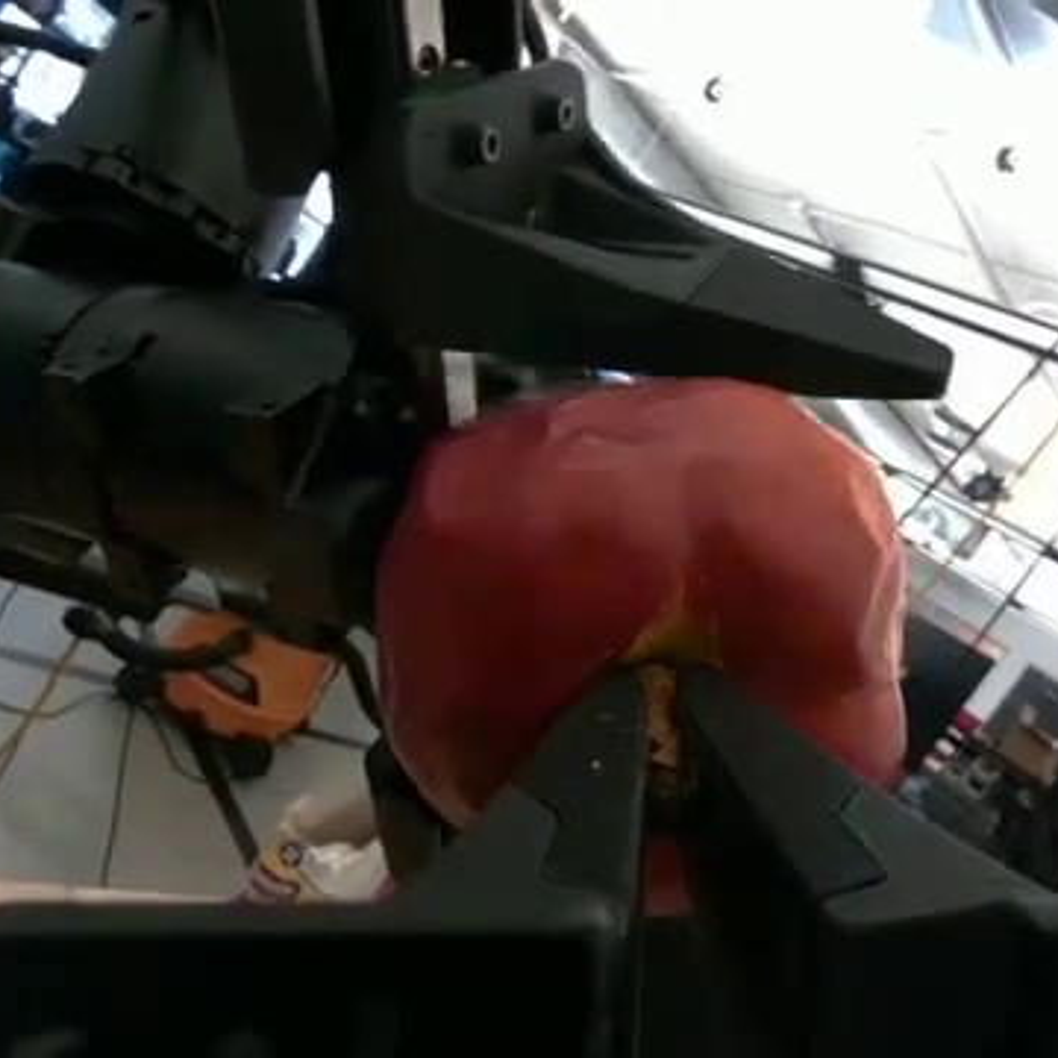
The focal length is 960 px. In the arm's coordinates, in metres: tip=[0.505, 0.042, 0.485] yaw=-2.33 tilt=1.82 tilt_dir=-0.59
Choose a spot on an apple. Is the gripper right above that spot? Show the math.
Apple: pixel (642, 559)
Where the gripper would land: (666, 697)
Error right in the image ≈ -0.012 m
Error up in the image ≈ 0.000 m
Image right, in the arm's axes = (cos(yaw), sin(yaw)) = (cos(-2.33), sin(-2.33)) = (-0.688, -0.725)
Image up, in the arm's axes = (-sin(yaw), cos(yaw)) = (0.725, -0.688)
Move = error right * image right + error up * image up = -0.012 * (-0.688, -0.725) + 0.000 * (0.725, -0.688) = (0.008, 0.009) m
Target = tip + move = (0.505, 0.042) + (0.008, 0.009) = (0.513, 0.051) m
Length of the move = sqrt(0.008^2 + 0.009^2) = 0.012 m
Lined up (within 0.02 m)? 0.012 < 0.02, so yes
